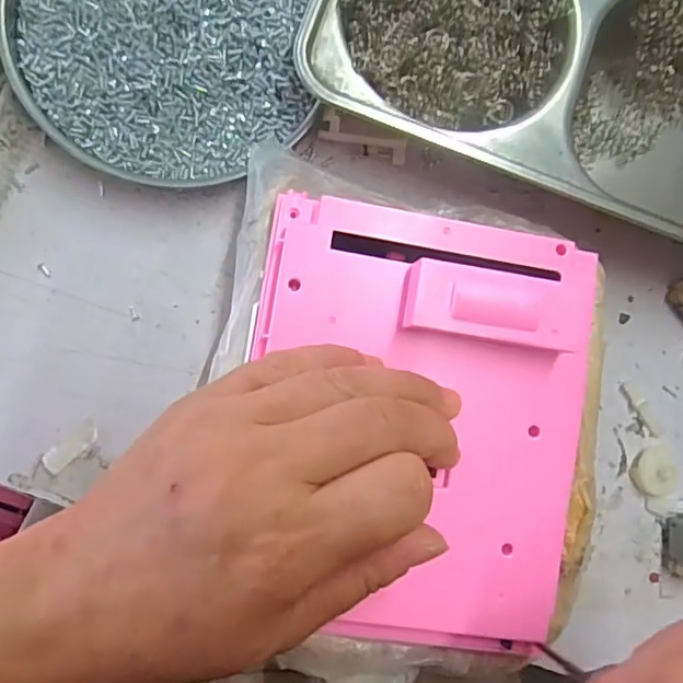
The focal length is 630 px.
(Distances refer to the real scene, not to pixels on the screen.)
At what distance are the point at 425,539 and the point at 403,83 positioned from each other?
17.7cm

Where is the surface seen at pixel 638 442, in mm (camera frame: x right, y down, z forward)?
(142, 48, 300)

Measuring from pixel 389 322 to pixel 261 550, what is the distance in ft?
0.320

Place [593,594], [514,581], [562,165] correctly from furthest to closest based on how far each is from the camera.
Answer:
[593,594], [562,165], [514,581]

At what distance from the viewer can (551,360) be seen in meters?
0.235

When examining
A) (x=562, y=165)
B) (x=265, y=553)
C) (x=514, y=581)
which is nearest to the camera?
(x=265, y=553)

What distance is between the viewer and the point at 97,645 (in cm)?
17.7

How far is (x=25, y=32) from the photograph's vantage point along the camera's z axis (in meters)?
0.258

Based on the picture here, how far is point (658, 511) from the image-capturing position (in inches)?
11.74

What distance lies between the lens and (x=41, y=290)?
270mm

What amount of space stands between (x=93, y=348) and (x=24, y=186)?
77 millimetres

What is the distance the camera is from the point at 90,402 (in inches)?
10.61

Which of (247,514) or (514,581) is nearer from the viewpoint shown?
(247,514)

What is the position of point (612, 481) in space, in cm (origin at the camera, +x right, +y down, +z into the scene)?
(12.9, 6.6, 29.7)

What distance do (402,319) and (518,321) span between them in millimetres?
41

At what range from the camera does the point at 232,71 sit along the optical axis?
273 mm

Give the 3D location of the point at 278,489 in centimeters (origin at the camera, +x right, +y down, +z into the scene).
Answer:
(-1.7, 3.9, 16.7)

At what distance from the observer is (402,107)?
10.04 inches

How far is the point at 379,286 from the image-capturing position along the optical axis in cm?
22.9

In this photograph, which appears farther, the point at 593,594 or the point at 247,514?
the point at 593,594

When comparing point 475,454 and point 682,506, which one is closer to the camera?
point 475,454

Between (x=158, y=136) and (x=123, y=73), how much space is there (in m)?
0.030

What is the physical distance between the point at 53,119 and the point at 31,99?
0.037 feet
